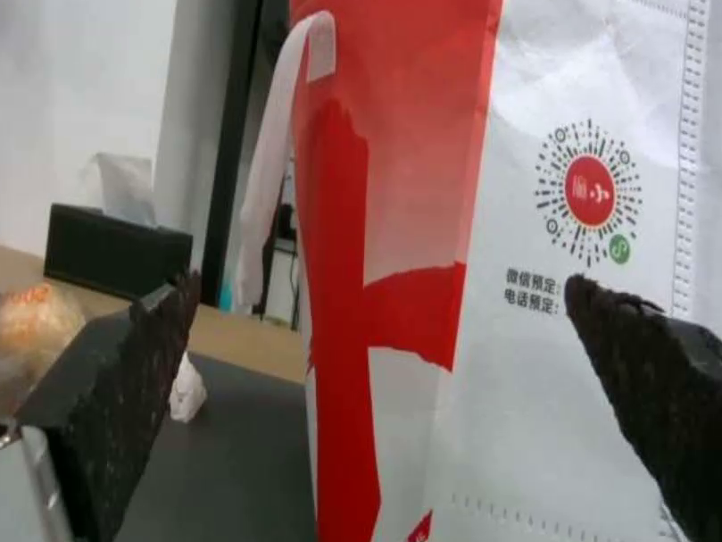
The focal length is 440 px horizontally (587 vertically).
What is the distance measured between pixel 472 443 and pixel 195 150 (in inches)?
37.76

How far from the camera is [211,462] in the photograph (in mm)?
345

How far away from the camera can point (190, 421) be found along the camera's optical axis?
0.396m

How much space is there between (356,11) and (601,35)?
111 mm

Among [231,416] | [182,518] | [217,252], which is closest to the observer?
[182,518]

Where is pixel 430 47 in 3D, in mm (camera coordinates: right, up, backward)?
(30, 73, -193)

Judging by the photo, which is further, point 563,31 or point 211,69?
point 211,69

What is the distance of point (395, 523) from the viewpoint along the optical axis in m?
0.175

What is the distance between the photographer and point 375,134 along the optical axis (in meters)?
0.205

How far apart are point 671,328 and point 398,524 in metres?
0.118

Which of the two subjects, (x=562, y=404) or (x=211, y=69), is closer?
(x=562, y=404)

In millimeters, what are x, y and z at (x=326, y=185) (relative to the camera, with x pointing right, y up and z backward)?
(-18, 33, -226)

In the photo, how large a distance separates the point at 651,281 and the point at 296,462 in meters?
0.292

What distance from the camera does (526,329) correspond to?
17.2 centimetres

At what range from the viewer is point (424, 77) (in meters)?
0.193

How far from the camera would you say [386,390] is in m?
0.184

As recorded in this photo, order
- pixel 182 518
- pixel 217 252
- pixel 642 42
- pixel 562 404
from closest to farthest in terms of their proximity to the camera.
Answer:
1. pixel 562 404
2. pixel 642 42
3. pixel 182 518
4. pixel 217 252

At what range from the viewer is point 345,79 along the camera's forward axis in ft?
0.727

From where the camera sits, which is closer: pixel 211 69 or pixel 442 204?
pixel 442 204

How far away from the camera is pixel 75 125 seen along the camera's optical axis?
2.729ft

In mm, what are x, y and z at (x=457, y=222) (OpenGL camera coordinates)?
(39, 14, -176)

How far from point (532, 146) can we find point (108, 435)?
0.541 ft
